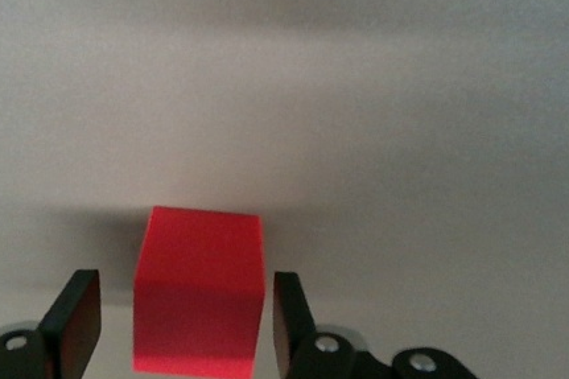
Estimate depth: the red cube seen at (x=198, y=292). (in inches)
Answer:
5.1in
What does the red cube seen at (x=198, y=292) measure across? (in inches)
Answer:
1.3in
